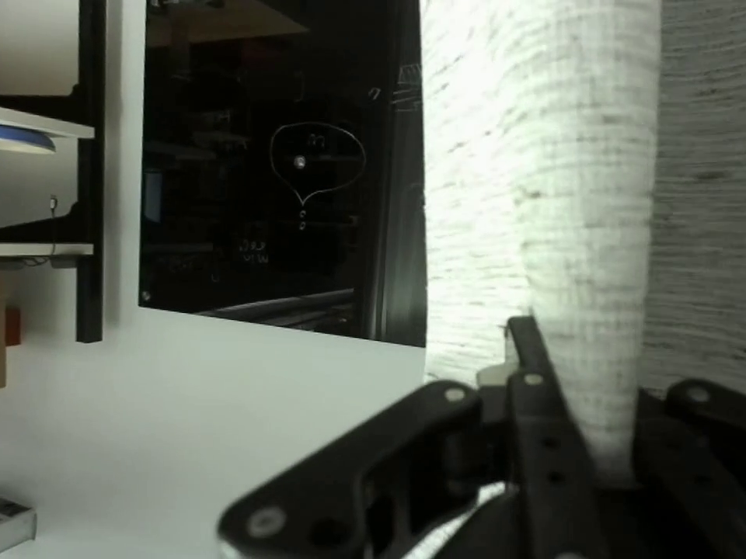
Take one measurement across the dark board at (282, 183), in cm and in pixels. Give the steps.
Physical size ≈ 82.3 cm
Edge pixels: (282, 35), (282, 325)
Size in pixels = 325 − 35 = 290 px
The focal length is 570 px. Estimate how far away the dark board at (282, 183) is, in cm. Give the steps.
Depth = focal length × physical size / size in pixels = 570 × 82.3 / 290 = 161.8 cm
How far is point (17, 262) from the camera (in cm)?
173.4
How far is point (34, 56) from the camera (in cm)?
194.5
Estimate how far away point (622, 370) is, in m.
0.12
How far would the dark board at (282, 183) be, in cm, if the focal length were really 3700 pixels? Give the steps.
Depth = focal length × physical size / size in pixels = 3700 × 82.3 / 290 = 1050.0 cm
